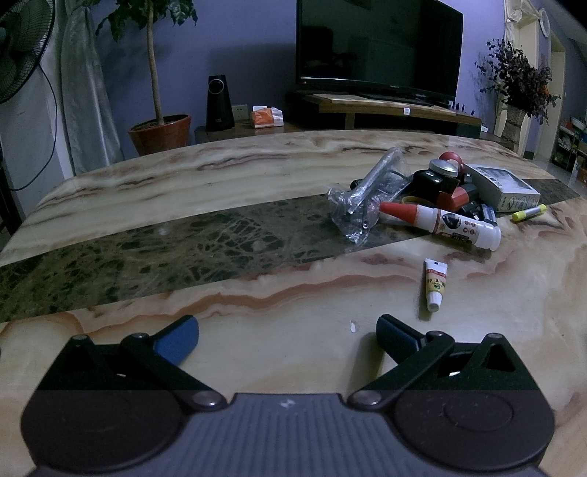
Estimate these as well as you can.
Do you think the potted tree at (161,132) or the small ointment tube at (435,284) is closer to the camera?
The small ointment tube
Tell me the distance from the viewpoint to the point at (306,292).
Approximately 183 millimeters
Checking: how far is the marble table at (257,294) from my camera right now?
Approximately 181 millimeters
